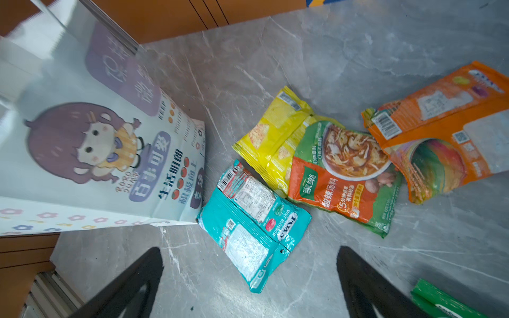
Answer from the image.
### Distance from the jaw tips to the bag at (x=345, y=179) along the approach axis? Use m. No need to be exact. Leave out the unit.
0.15

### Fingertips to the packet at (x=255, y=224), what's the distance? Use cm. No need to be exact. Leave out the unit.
18

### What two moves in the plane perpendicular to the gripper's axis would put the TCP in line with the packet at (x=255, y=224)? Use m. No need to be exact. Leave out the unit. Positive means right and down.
[0.01, 0.12]

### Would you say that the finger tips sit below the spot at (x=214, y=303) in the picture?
no

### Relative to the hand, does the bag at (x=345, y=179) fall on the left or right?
right

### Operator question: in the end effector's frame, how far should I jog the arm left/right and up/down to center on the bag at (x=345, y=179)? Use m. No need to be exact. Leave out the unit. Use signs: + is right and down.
[0.14, 0.06]

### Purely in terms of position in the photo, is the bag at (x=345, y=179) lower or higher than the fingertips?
higher

